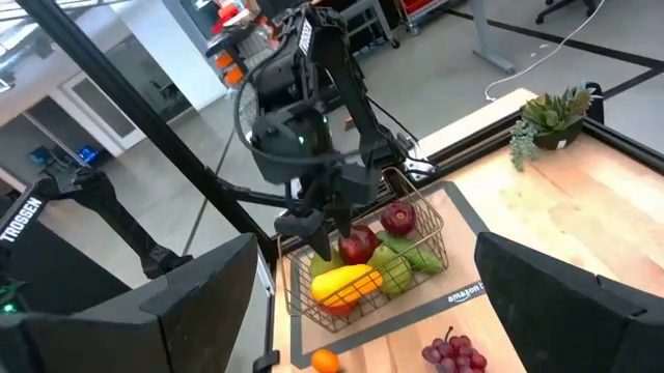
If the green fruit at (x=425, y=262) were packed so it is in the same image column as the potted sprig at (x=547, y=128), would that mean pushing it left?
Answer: No
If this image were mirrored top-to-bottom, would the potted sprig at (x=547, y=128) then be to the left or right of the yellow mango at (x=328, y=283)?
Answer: Right
